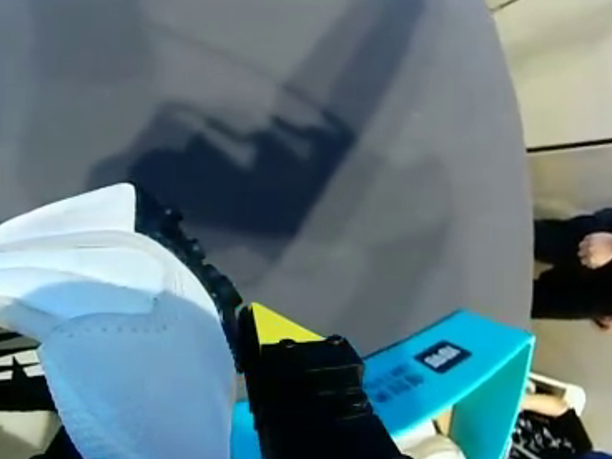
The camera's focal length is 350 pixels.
Operator: How far does the camera sit from the point at x=444, y=345? Use mm.
Robot: 415 millimetres
Operator: Could you estimate how far the point at x=388, y=220 is from the camera? Use mm.
Robot: 421 millimetres
Operator: Let me know the depth of the point at x=100, y=268. Use mm.
Robot: 71 millimetres
Operator: Report the point-to-point distance between the point at x=341, y=200 and the point at x=444, y=345. Use mm.
Robot: 234 millimetres
Operator: How far does the point at x=321, y=333 lie from the point of view of this shot? Use mm.
Robot: 400 millimetres
Operator: Please tell me the depth of the point at x=464, y=336 as seen from the camera. Use mm.
Robot: 422 millimetres
Operator: Depth of the point at x=474, y=198 from the viewer? Use mm.
Robot: 488 millimetres
